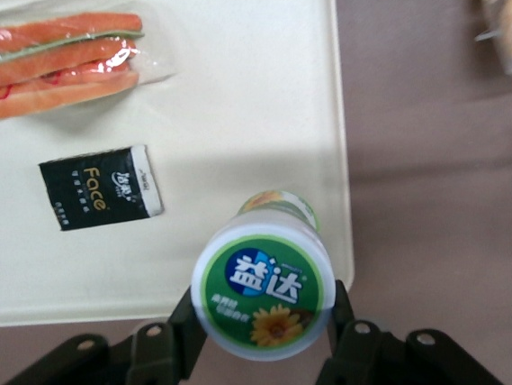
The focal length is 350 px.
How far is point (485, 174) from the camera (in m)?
0.263
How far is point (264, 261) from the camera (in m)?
0.126
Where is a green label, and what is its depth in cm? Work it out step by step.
Pixel: (263, 290)
Opposite edges: (202, 292), (322, 292)
Size in pixels = 322 − 202 = 120 px
Physical size ≈ 4.4 cm
Depth = focal length × physical size ÷ size in pixels = 350 × 4.4 ÷ 120 = 12.8 cm
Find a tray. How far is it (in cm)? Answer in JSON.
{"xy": [247, 120], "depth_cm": 26.2}
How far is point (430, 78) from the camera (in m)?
0.249
